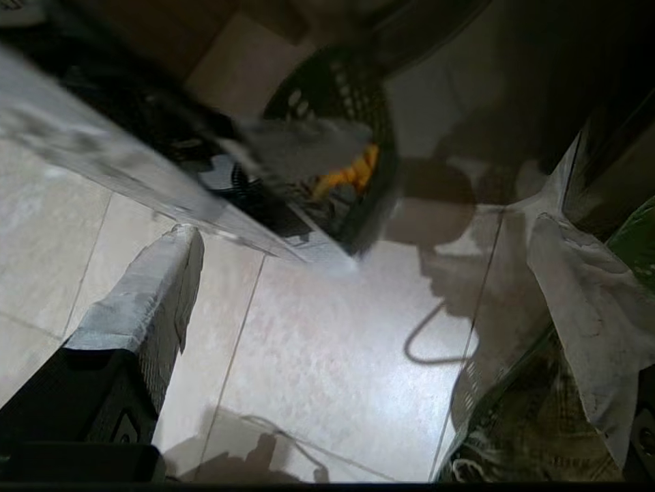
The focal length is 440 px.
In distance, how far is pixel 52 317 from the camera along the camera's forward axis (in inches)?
32.41

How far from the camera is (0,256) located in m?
0.883

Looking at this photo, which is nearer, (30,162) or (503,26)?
(503,26)

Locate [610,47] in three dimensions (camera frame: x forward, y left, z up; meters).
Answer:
(0.278, -0.181, 0.127)

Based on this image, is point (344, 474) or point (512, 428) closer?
point (512, 428)

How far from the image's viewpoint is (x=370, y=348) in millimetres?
655

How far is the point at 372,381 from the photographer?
2.118ft

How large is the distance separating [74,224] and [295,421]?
22.24 inches

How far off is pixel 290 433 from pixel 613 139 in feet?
1.851

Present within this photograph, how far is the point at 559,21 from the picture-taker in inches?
9.82

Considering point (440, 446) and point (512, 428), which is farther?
point (440, 446)

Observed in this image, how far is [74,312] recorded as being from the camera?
2.669 ft

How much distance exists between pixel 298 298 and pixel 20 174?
2.174 ft

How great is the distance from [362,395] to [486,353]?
187mm

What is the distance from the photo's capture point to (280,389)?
2.238 ft

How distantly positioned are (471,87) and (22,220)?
35.91 inches

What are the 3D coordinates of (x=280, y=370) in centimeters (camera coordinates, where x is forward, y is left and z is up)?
(68.8, 7.5, -19.3)

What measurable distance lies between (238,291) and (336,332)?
0.179 metres

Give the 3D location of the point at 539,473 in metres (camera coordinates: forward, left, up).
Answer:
(0.431, -0.210, -0.225)

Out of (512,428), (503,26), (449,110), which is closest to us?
(503,26)

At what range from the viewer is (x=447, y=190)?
593 mm

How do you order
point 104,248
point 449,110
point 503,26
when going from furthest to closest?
point 104,248
point 449,110
point 503,26

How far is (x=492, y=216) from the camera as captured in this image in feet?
2.097
